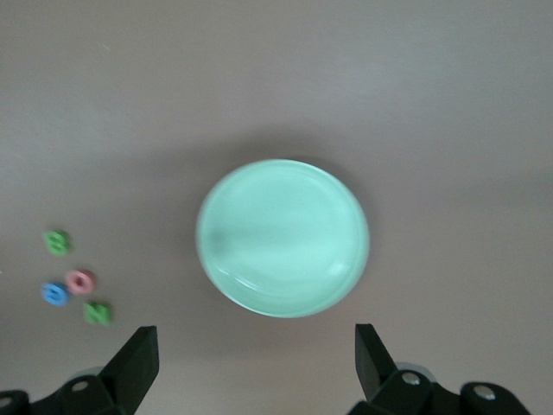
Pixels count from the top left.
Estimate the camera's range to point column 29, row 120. 16.2 in
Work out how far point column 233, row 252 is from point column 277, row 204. 3.4 in
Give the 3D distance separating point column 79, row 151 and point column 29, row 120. 2.8 in
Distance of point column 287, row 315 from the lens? 16.6 in
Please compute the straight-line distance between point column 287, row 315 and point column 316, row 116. 9.7 in
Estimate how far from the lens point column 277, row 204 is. 16.0 in
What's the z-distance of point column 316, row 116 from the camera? 14.9 in
